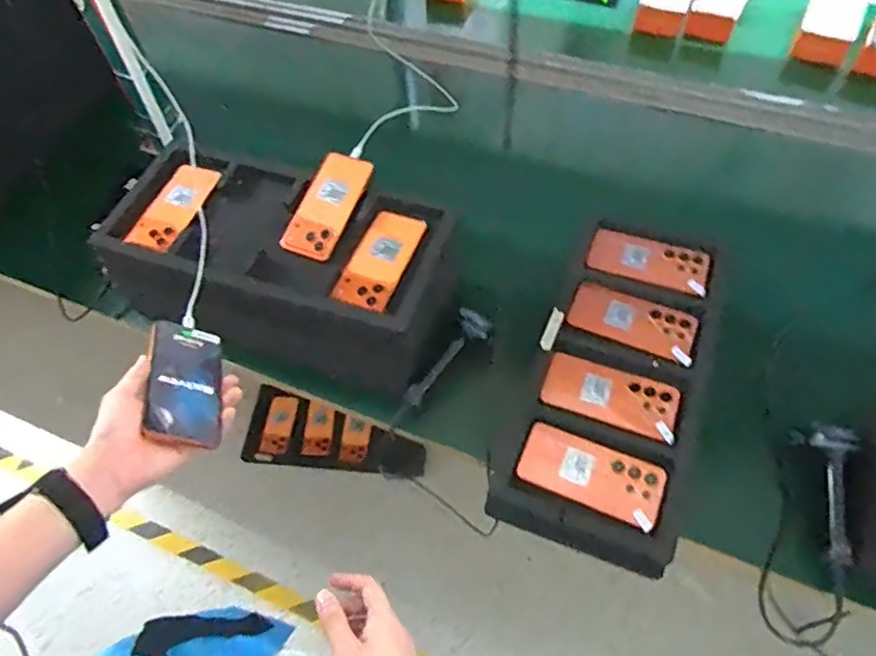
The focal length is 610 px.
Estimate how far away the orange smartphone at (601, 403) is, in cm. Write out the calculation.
Opposite edges: (545, 373), (677, 417)
True size across the line of sight ≈ 18.4 cm
Size in pixels = √((677 − 545)² + (417 − 373)²) = 139 px
Depth = focal length × true size / size in pixels = 610 × 18.4 / 139 = 80.7 cm
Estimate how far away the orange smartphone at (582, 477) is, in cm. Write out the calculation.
Opposite edges: (523, 445), (662, 502)
True size across the line of sight ≈ 18.5 cm
Size in pixels = √((662 − 523)² + (502 − 445)²) = 150 px
Depth = focal length × true size / size in pixels = 610 × 18.5 / 150 = 75.2 cm
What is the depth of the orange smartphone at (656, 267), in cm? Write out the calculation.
Opposite edges: (588, 248), (709, 276)
True size across the line of sight ≈ 18.7 cm
Size in pixels = √((709 − 588)² + (276 − 248)²) = 124 px
Depth = focal length × true size / size in pixels = 610 × 18.7 / 124 = 92.0 cm
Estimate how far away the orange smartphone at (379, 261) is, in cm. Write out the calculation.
Opposite edges: (403, 215), (355, 306)
True size across the line of sight ≈ 13.9 cm
Size in pixels = √((403 − 355)² + (306 − 215)²) = 103 px
Depth = focal length × true size / size in pixels = 610 × 13.9 / 103 = 82.3 cm
